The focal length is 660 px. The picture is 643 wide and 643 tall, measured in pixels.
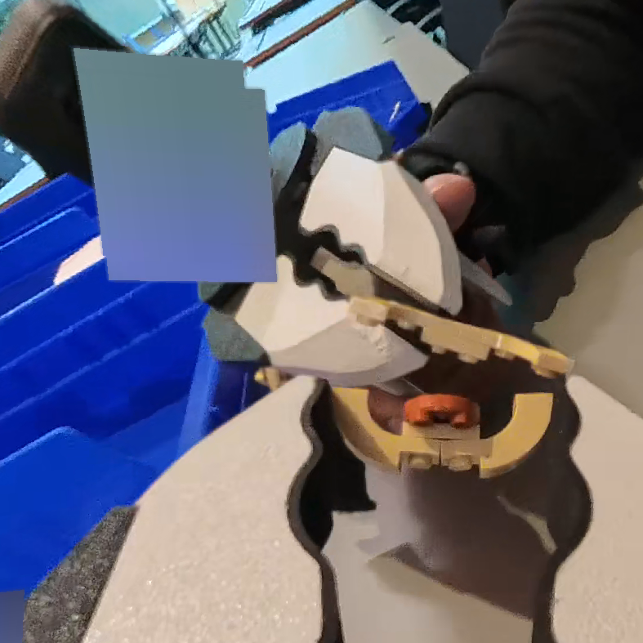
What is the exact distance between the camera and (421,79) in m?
1.182

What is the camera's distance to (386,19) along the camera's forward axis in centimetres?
199.2

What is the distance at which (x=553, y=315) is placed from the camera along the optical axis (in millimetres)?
319

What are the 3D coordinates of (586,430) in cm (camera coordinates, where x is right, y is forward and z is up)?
(4.4, 10.1, -1.8)

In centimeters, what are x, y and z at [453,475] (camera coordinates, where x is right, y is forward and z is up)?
(5.9, 26.9, -6.6)

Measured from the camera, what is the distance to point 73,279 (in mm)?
449

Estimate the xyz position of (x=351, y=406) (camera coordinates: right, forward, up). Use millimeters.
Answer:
(8, 136, -18)

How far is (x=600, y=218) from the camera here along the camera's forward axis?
0.368m

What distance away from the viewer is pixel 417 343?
0.148 meters

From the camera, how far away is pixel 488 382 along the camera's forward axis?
0.908 feet

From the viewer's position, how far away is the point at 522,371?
0.970ft

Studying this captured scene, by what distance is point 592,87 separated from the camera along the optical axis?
345mm
